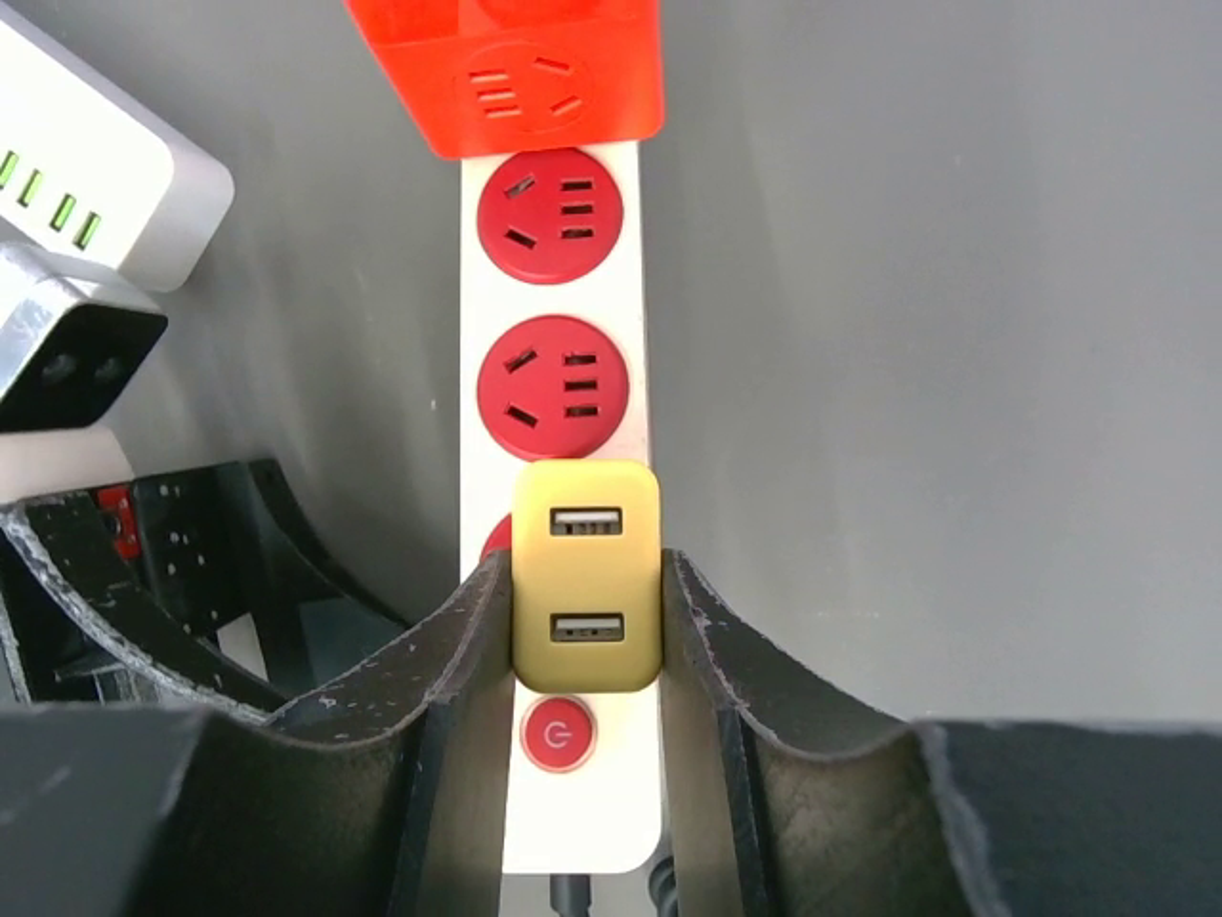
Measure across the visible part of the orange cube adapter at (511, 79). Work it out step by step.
True span ≈ 5.4 cm
Edges: (390, 79), (661, 79)
Span in pixels = 661 - 390 = 271 px
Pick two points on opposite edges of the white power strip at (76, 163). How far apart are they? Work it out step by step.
True span ≈ 5.2 cm
Edges: (26, 233), (126, 96)
Span in pixels = √((126 - 26)² + (233 - 96)²) = 170 px
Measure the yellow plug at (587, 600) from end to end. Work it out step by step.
True span ≈ 3.9 cm
Edges: (587, 459), (587, 692)
Span in pixels = 692 - 459 = 233 px
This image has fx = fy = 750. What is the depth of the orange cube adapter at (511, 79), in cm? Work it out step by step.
Distance from the camera = focal length · true span / span in pixels = 750 · 5.4 / 271 = 14.9 cm
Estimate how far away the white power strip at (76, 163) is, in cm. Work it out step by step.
Distance from the camera = focal length · true span / span in pixels = 750 · 5.2 / 170 = 22.9 cm
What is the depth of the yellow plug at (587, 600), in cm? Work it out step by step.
Distance from the camera = focal length · true span / span in pixels = 750 · 3.9 / 233 = 12.6 cm
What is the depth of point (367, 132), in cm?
24.3
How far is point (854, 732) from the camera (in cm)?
6.7
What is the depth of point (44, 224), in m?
0.226
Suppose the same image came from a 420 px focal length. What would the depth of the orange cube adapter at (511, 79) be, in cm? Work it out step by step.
Distance from the camera = focal length · true span / span in pixels = 420 · 5.4 / 271 = 8.4 cm
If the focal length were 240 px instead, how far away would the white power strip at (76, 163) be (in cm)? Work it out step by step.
Distance from the camera = focal length · true span / span in pixels = 240 · 5.2 / 170 = 7.3 cm
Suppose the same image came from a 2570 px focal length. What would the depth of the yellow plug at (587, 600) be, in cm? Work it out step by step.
Distance from the camera = focal length · true span / span in pixels = 2570 · 3.9 / 233 = 43.0 cm
